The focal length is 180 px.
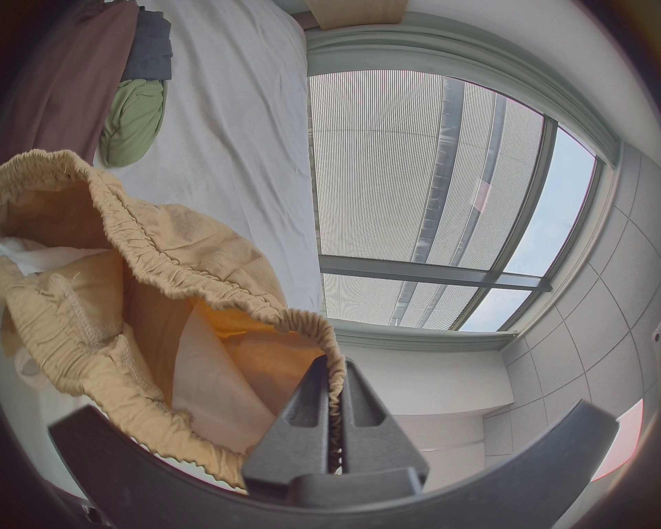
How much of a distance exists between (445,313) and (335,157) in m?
1.79

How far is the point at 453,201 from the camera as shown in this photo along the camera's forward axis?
1.05m

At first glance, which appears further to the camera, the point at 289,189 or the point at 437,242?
the point at 437,242

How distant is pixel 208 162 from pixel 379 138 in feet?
3.20

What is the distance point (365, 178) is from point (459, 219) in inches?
30.14

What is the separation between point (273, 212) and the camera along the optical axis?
610 millimetres

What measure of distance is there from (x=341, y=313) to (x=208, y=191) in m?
1.68

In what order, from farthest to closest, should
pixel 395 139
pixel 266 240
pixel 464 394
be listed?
1. pixel 464 394
2. pixel 395 139
3. pixel 266 240

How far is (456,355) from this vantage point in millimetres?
1829

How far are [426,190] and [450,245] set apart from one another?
0.52 metres

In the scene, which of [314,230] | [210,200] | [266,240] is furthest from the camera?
[314,230]

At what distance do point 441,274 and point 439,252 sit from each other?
19.6 cm

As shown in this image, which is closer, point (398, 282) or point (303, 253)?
point (303, 253)

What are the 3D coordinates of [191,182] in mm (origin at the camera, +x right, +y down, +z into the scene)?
(-264, -156, 266)

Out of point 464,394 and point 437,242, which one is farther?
point 464,394

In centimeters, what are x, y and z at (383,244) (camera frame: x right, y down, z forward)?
(42.7, -16.7, 139.1)

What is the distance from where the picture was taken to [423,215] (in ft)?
3.82

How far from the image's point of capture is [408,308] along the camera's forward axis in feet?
5.47

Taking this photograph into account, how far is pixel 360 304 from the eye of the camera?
66.75 inches

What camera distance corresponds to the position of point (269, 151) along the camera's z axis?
1.674ft

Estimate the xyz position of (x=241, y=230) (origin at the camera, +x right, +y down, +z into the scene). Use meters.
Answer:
(-0.240, -0.093, 0.445)

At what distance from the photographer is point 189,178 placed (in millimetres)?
258

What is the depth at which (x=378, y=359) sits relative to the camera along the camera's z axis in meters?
1.90
